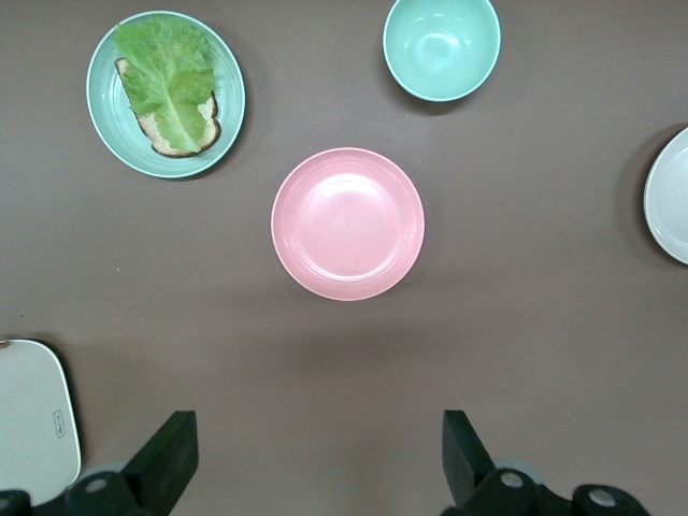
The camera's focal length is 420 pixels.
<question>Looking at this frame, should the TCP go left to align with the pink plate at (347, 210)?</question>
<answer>No.</answer>
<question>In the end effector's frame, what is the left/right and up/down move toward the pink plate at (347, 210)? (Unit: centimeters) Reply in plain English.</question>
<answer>In the end effector's frame, pointing the fingers straight at the pink plate at (347, 210) calls for a shift of 1 cm to the right and 10 cm up.</answer>
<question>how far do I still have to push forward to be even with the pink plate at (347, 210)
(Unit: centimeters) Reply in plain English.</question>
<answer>The axial distance from the jaws to the pink plate at (347, 210) is 40 cm.</answer>
